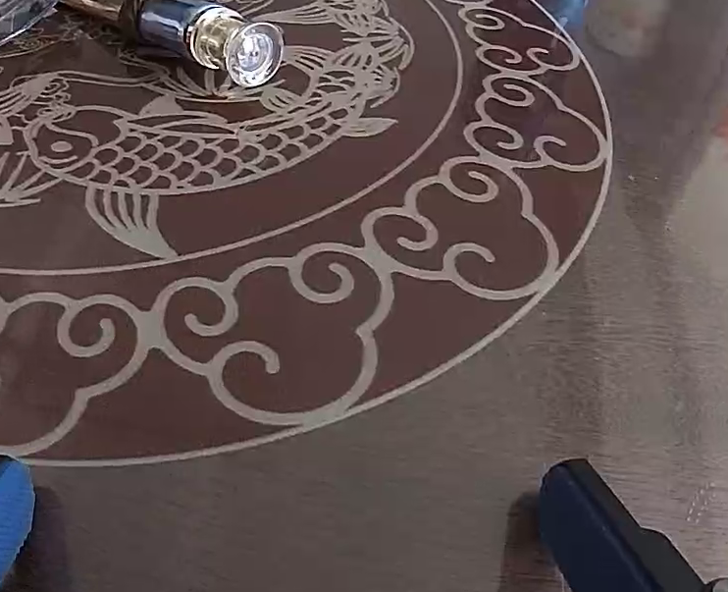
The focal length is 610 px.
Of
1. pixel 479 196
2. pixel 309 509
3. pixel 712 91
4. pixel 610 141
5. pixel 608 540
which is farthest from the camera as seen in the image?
pixel 712 91

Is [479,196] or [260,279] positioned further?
[479,196]

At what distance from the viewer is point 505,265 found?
0.506ft

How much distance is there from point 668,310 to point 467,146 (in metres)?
0.077

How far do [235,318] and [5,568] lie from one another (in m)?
0.075

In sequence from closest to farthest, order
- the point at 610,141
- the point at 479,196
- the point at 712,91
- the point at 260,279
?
the point at 260,279
the point at 479,196
the point at 610,141
the point at 712,91

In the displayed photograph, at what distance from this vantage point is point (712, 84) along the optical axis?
0.766 feet

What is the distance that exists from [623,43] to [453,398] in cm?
20.0

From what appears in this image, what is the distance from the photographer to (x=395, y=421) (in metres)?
0.126

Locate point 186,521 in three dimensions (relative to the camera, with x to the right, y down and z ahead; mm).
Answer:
(-34, 44, 108)

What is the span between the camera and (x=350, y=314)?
14.0 centimetres

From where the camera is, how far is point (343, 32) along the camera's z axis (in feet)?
0.698

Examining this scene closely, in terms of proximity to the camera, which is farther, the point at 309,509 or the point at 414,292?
the point at 414,292

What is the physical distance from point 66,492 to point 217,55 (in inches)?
5.18

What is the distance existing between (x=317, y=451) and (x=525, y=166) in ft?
0.358

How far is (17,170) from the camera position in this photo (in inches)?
6.17

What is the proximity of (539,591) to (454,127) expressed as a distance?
136 millimetres

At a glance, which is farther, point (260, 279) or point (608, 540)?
point (260, 279)

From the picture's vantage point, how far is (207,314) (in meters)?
0.136

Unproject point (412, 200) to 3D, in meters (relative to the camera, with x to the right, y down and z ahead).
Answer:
(0.014, -0.026, 0.164)

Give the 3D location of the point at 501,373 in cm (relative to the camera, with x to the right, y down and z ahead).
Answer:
(3.2, 1.8, 13.6)

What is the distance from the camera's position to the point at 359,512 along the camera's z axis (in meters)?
0.114

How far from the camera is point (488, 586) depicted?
4.23 inches
